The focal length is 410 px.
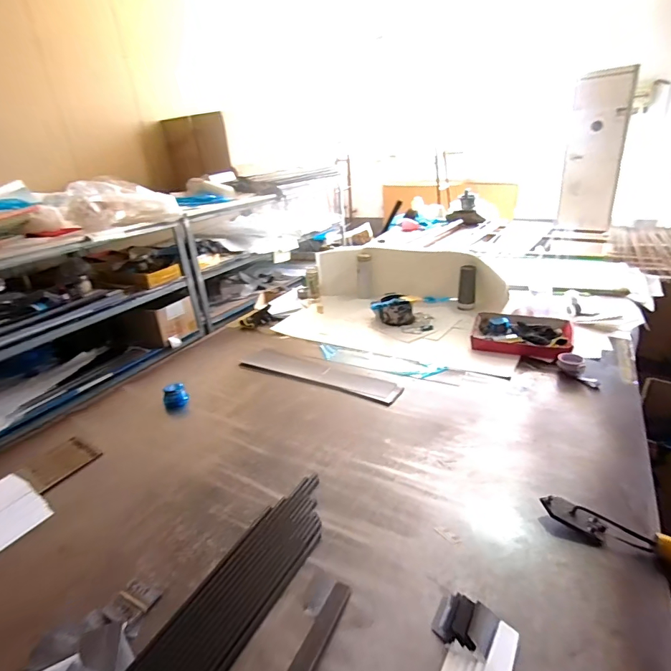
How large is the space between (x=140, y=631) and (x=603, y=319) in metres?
1.629

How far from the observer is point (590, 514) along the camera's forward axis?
738 mm

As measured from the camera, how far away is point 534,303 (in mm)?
1495

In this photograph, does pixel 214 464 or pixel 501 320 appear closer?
pixel 214 464

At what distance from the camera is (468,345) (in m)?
1.386

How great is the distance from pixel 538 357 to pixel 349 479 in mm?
760

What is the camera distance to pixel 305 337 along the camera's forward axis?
1.581 meters

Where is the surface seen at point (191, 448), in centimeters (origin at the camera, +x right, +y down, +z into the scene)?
(-36.4, 28.6, 102.8)

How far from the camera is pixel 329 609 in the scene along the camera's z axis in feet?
2.125

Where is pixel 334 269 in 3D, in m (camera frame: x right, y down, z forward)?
(-0.005, -0.314, 1.919)

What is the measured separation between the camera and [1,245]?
1.733 meters

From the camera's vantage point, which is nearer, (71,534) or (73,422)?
(71,534)

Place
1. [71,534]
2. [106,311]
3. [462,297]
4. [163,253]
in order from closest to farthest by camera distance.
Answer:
[71,534]
[462,297]
[106,311]
[163,253]

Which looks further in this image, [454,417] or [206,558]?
[454,417]

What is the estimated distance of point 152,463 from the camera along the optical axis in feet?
3.231

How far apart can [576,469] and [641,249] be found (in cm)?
188.6

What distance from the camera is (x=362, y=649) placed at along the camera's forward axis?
0.599 m

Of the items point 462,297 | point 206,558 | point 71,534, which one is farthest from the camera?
point 462,297

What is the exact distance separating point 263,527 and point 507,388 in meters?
0.760

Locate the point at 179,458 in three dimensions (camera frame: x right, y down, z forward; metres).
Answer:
(-0.382, 0.301, 0.993)

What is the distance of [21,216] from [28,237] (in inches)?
5.02

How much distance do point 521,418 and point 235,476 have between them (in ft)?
2.355

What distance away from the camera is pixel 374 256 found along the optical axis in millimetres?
1833
